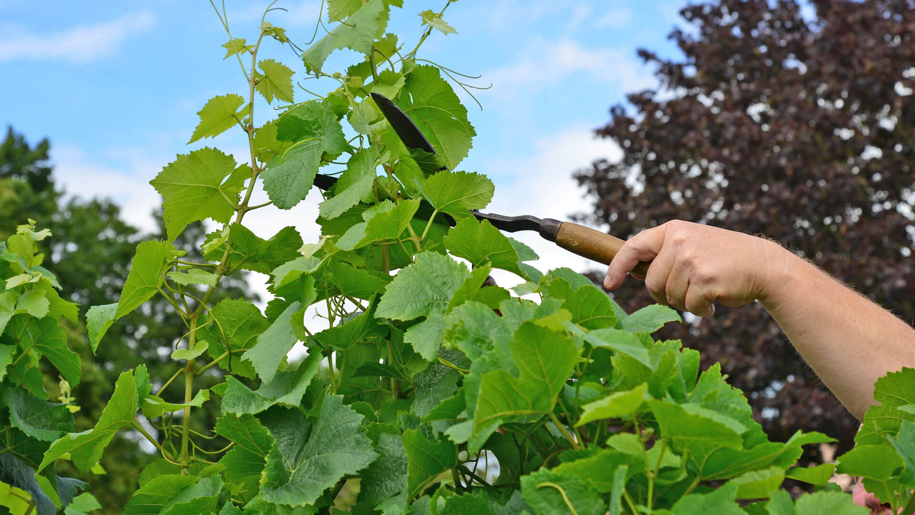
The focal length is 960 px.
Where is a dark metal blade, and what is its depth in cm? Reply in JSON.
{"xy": [402, 125], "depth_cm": 83.7}
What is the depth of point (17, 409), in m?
1.05
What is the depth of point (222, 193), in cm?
89.9
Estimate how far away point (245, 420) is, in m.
0.71
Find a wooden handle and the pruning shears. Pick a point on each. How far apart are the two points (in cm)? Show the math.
Wooden handle: at (592, 245), depth ≈ 90.9 cm
Pruning shears: at (502, 222), depth ≈ 90.5 cm
Difference in the image plane ≈ 8.9 cm
Depth difference = 90.9 - 90.5 = 0.4 cm
Total distance = √(difference in the image plane² + depth difference²) = √(8.9² + 0.4²) = 8.9 cm
